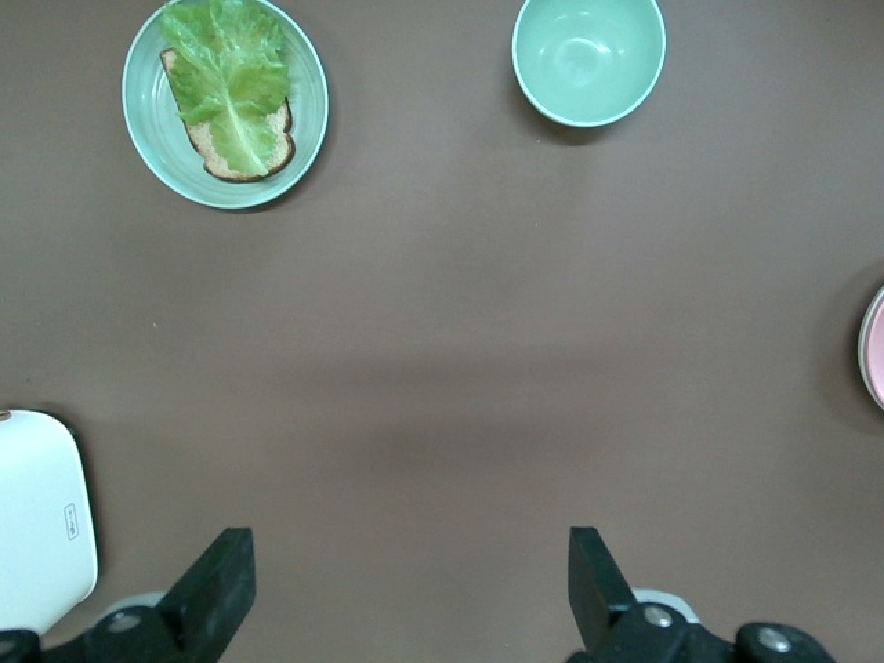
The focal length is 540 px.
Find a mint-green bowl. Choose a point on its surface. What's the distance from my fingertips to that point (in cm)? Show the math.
Where the fingertips would meet: pixel (412, 539), depth ≈ 16.4 cm
Mint-green bowl: pixel (587, 55), depth ≈ 50.5 cm
Ahead = object depth − fingertip depth = 50.5 − 16.4 = 34.1 cm
Right of the fingertips ≈ 14.5 cm
Down from the fingertips ≈ -33.0 cm
Total distance = √(ahead² + right² + down²) = √(34.1² + 14.5² + (-33.0)²) = 49.6 cm
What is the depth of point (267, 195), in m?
0.526
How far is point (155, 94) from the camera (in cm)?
52.0
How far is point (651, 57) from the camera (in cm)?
48.1
